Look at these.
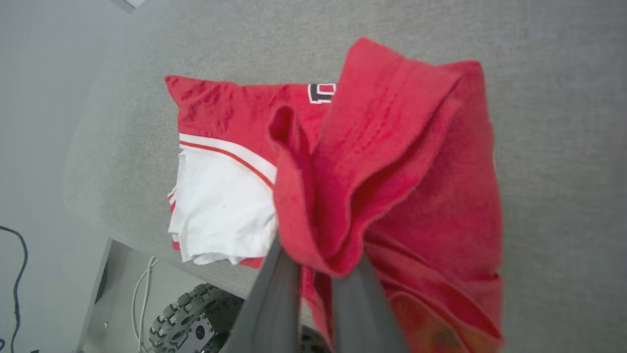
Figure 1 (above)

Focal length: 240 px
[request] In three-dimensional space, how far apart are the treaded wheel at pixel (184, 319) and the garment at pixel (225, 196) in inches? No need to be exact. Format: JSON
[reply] {"estimate_in": 17}
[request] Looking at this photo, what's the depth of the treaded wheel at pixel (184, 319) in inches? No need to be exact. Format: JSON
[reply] {"estimate_in": 19}
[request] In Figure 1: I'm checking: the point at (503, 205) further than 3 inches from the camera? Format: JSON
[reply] {"estimate": true}
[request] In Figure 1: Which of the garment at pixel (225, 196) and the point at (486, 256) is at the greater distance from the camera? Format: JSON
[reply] {"estimate": "garment at pixel (225, 196)"}
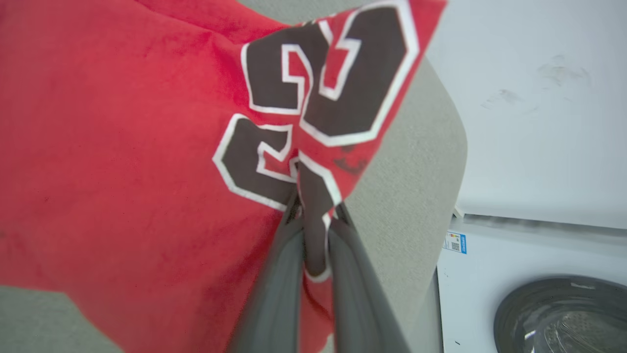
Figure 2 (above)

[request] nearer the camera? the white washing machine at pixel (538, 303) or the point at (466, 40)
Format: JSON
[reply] {"estimate": "point at (466, 40)"}
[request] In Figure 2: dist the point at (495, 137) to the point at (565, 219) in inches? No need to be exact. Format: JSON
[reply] {"estimate_in": 15}
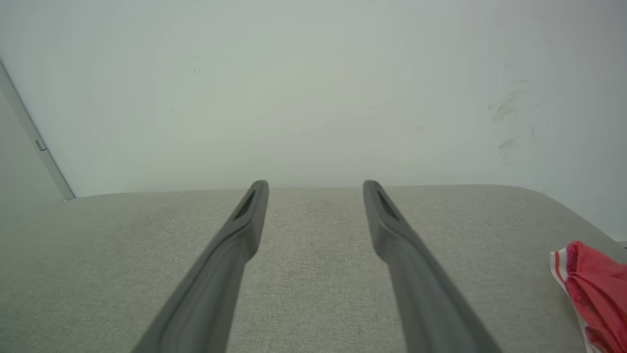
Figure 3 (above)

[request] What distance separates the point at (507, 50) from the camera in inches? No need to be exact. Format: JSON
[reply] {"estimate_in": 19}
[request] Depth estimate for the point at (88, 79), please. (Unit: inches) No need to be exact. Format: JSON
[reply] {"estimate_in": 26}
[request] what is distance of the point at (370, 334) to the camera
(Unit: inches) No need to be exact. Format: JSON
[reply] {"estimate_in": 8}
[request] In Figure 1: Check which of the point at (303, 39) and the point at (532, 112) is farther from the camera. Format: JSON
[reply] {"estimate": "point at (303, 39)"}
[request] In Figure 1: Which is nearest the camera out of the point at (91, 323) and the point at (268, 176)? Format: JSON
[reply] {"estimate": "point at (268, 176)"}
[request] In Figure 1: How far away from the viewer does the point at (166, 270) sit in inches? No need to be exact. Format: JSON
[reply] {"estimate_in": 31}
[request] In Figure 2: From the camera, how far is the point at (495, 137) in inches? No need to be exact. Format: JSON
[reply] {"estimate_in": 23}
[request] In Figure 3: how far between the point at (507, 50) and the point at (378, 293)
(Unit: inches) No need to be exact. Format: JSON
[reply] {"estimate_in": 23}
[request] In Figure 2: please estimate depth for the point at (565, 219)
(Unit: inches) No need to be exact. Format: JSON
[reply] {"estimate_in": 26}
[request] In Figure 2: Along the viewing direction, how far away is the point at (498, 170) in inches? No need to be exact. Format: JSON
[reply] {"estimate_in": 26}
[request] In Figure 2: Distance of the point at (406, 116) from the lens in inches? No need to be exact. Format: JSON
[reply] {"estimate_in": 11}
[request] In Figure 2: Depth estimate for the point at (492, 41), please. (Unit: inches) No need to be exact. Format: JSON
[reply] {"estimate_in": 17}
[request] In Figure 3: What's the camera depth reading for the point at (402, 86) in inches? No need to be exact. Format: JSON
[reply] {"estimate_in": 22}
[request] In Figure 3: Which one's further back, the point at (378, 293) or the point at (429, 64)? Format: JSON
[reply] {"estimate": "point at (429, 64)"}
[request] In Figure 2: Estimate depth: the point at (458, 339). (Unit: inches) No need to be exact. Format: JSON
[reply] {"estimate_in": 31}
